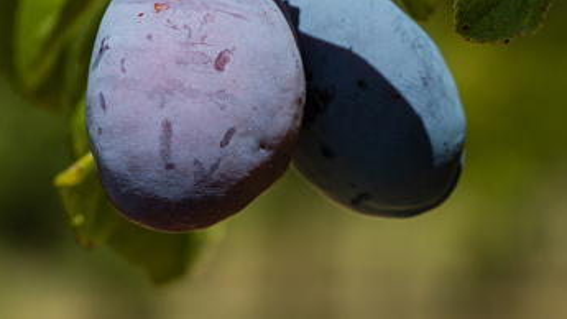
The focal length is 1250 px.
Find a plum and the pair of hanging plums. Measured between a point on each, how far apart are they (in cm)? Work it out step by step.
Plum: at (194, 89), depth ≈ 18.0 cm
Pair of hanging plums: at (263, 92), depth ≈ 18.3 cm
Difference in the image plane ≈ 1.0 cm
Depth difference = 18.3 − 18.0 = 0.3 cm
Straight-line distance = √(difference in the image plane² + depth difference²) = √(1.0² + 0.3²) = 1.0 cm
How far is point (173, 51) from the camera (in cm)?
18.1
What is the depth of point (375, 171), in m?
0.206
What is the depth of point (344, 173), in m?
0.207
